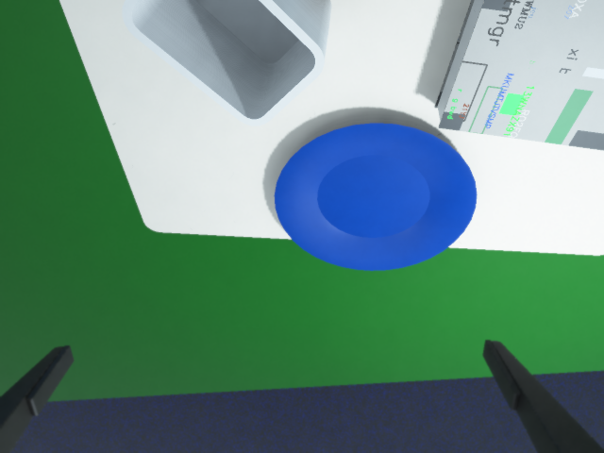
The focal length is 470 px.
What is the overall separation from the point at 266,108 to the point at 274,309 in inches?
14.65

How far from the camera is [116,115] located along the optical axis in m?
0.44

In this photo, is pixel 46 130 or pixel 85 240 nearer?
pixel 46 130

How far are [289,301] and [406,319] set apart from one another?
159 mm

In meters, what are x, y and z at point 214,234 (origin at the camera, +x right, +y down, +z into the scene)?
(-0.102, 0.009, 0.547)

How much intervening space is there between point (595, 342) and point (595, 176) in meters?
0.30

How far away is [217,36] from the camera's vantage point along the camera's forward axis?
0.35 metres

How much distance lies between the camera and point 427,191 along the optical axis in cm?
46.4

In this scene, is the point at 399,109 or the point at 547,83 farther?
the point at 399,109

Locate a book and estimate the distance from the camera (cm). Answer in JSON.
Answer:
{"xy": [528, 72], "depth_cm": 34.0}

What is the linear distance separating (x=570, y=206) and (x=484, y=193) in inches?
3.39

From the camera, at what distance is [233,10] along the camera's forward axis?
358 mm

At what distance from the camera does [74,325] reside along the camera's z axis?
0.73m

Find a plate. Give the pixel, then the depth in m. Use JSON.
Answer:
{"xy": [376, 196], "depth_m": 0.476}

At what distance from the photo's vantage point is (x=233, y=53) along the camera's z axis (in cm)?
35.7

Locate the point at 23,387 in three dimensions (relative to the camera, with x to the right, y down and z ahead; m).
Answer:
(-0.063, 0.036, 0.106)

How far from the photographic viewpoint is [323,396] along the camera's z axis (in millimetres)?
2497

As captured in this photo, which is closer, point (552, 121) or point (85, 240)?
point (552, 121)

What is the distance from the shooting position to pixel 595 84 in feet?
1.12
